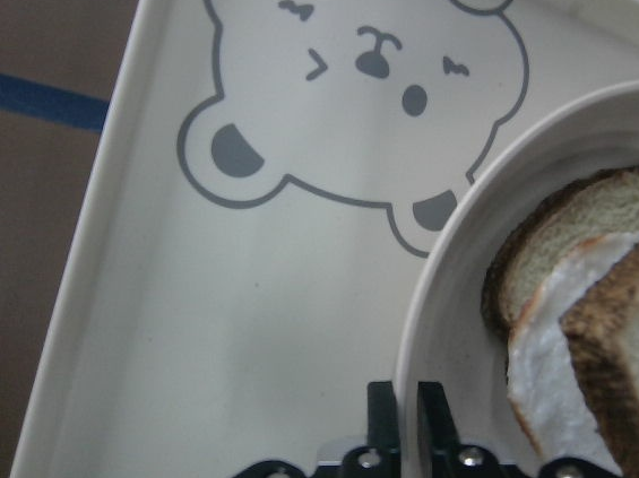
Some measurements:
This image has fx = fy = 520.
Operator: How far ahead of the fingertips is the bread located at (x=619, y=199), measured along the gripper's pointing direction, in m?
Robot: 0.023m
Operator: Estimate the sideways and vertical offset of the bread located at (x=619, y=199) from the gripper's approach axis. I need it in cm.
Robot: 7.4cm right, 6.6cm up
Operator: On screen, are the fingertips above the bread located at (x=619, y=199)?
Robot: no
